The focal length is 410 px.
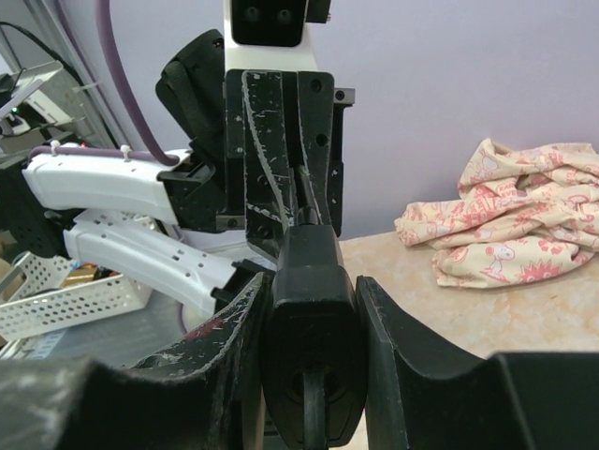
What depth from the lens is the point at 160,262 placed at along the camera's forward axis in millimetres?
468

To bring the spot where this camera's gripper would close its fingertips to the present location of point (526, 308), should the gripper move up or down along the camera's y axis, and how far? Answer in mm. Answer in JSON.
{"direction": "down", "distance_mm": 84}

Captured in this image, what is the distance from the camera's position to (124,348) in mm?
668

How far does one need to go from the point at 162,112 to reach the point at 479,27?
511mm

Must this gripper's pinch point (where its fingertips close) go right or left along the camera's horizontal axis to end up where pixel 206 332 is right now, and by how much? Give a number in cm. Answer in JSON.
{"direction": "left", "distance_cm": 2.9}

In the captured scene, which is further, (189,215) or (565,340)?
(565,340)

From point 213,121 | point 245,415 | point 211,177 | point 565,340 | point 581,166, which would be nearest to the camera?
point 245,415

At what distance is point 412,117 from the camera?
0.651 meters

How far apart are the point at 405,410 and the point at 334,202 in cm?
19.7

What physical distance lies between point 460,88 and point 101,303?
70.1cm

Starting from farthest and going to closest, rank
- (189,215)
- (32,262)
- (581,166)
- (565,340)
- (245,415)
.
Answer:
(32,262) → (581,166) → (565,340) → (189,215) → (245,415)

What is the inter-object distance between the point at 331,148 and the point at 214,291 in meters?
0.257

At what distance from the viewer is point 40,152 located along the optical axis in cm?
44.5

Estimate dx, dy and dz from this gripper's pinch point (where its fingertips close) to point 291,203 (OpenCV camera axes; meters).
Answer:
(-0.011, -0.031, 0.045)

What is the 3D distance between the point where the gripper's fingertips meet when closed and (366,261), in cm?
52.8

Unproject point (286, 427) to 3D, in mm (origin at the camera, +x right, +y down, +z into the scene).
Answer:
(-3, 58, 116)

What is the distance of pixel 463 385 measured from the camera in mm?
42

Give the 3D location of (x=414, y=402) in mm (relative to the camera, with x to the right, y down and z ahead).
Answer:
(18, 28, 62)

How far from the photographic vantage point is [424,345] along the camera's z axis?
82mm

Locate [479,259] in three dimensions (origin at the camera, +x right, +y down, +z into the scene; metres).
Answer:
(0.241, 0.046, 0.523)

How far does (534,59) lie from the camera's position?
1.888ft

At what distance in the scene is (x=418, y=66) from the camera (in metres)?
0.606

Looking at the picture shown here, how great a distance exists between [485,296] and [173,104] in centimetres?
44.1

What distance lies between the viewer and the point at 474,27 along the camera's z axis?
566mm

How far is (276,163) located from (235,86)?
0.184 ft

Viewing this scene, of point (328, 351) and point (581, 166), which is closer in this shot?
point (328, 351)

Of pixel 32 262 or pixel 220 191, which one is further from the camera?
pixel 32 262
